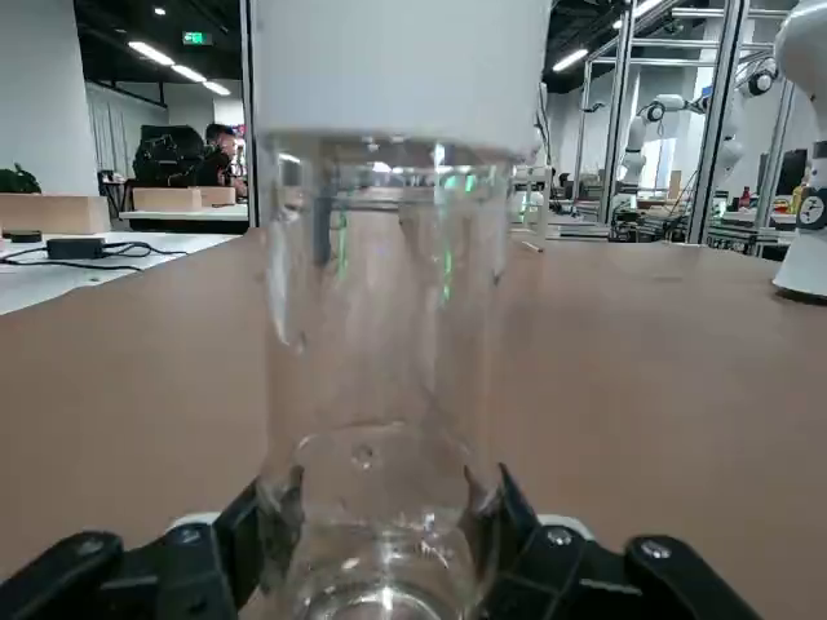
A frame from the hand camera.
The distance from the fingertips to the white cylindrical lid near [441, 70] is 12 centimeters.
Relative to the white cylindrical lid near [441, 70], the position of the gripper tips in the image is lower.
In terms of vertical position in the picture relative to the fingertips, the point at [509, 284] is further up.
